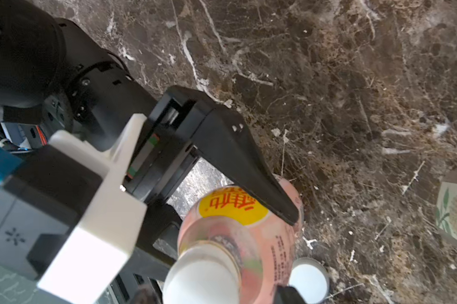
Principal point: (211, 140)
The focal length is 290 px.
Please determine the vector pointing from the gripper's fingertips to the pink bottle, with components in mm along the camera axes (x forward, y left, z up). [40, -9, 5]
